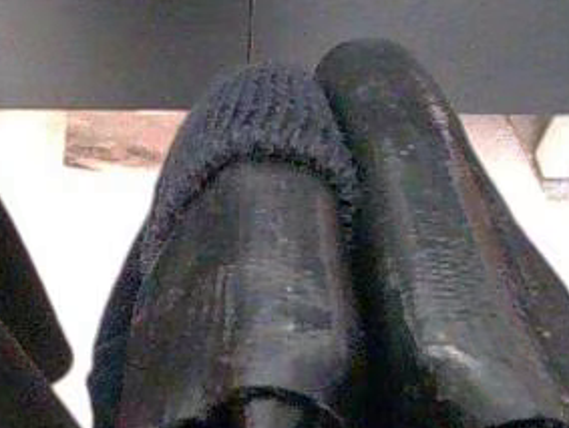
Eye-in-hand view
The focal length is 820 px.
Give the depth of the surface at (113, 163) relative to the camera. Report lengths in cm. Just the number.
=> 95.2
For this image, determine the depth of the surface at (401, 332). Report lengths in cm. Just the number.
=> 5.9
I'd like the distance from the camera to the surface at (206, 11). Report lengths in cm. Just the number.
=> 63.4
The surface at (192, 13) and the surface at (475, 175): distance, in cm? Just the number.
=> 59.0
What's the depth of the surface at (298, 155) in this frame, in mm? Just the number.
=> 67
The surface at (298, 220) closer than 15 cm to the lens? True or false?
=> True
